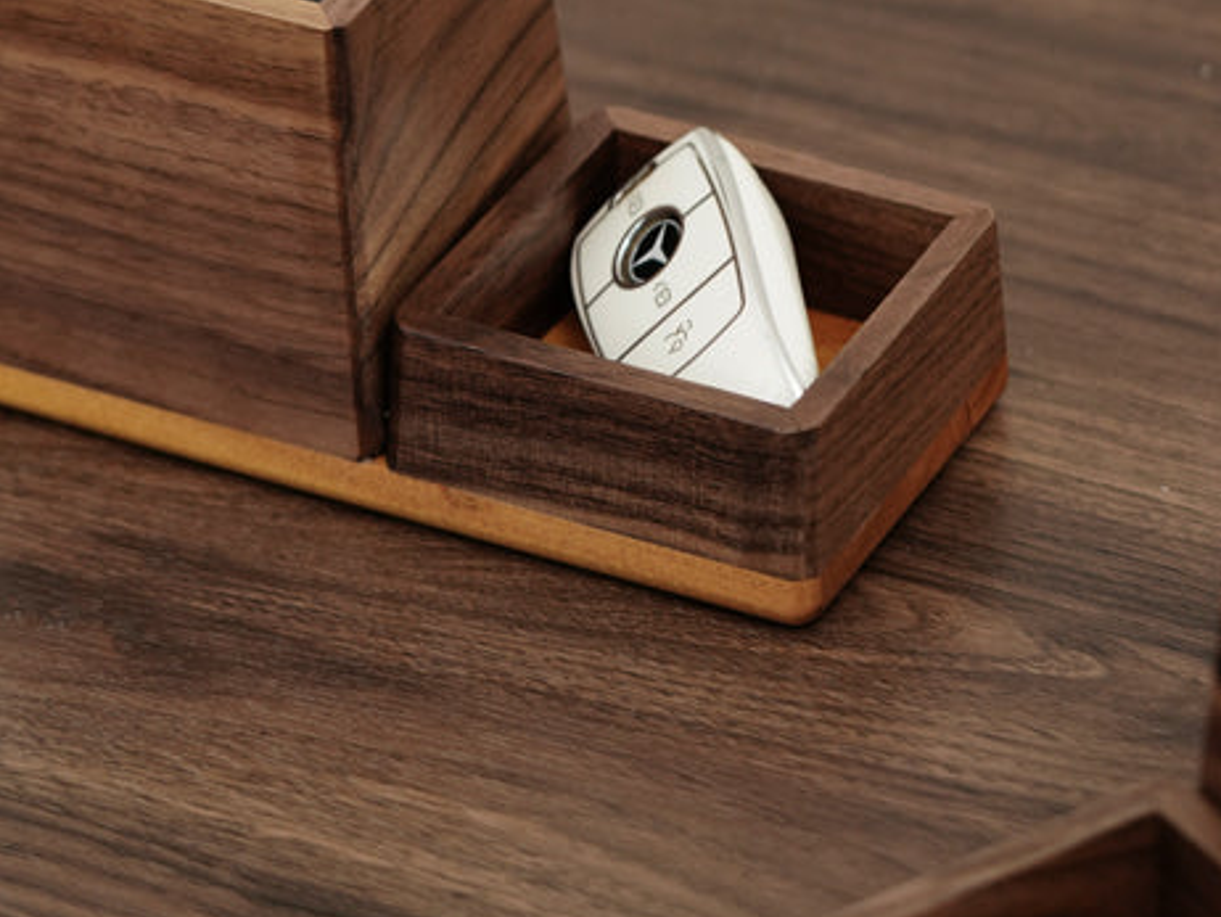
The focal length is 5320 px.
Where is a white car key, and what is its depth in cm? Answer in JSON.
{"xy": [696, 276], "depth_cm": 96.3}
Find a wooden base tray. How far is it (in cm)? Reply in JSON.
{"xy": [405, 492], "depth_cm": 97.9}
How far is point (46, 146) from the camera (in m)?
0.97
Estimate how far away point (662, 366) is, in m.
0.96
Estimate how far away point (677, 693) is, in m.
0.95
